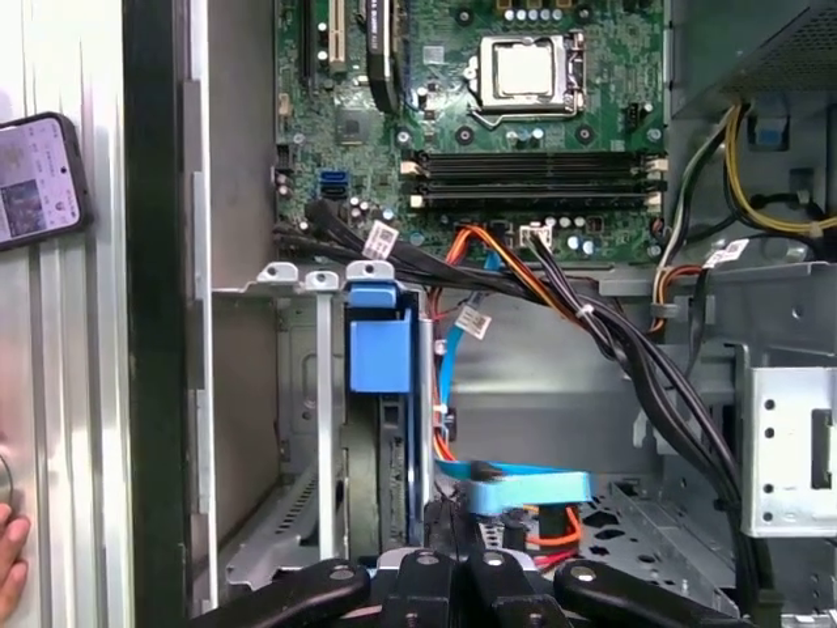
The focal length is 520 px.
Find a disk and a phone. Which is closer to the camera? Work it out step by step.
Disk: pixel (382, 452), depth ≈ 19.4 cm
Phone: pixel (38, 177), depth ≈ 33.6 cm
Compare the depths: 19.4 < 33.6
Answer: disk
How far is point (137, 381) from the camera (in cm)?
17.4
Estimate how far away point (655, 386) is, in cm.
23.1
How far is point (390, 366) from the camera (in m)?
0.19
